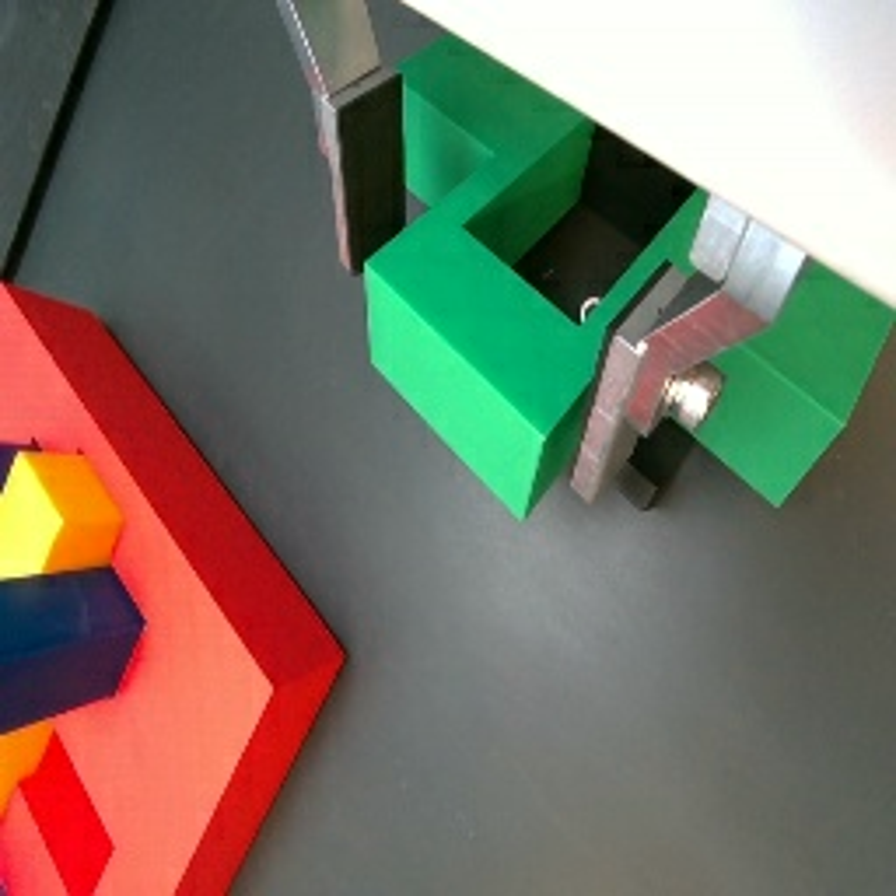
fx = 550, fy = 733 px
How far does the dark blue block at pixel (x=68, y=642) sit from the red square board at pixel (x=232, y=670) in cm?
Approx. 6cm
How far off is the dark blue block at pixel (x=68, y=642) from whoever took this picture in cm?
Approx. 20cm
